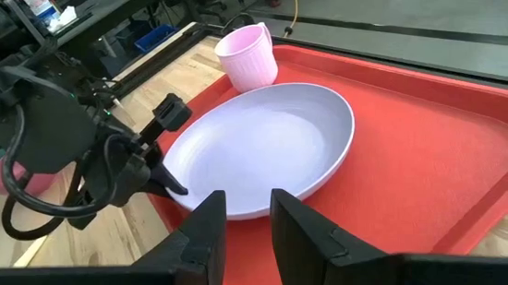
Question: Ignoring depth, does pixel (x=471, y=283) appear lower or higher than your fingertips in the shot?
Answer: In the shot, pixel (x=471, y=283) appears lower than the fingertips.

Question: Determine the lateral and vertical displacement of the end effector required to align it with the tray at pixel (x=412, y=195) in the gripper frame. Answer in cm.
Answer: You'd move 17.5 cm right and 8.3 cm down.

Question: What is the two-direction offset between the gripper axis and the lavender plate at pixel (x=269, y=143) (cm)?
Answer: It's 5.7 cm right and 7.7 cm down.

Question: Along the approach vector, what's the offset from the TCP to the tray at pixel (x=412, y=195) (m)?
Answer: 0.157 m.

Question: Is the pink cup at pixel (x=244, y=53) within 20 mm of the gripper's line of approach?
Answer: No.

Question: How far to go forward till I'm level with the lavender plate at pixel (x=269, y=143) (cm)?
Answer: 29.2 cm from the fingertips.

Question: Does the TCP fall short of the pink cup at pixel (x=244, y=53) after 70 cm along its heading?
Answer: No.

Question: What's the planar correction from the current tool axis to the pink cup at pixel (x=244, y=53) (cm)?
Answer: Move 2.5 cm right and 3.8 cm up.

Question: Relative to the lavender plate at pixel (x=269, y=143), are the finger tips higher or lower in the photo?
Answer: In the photo, the finger tips appear lower than the lavender plate at pixel (x=269, y=143).

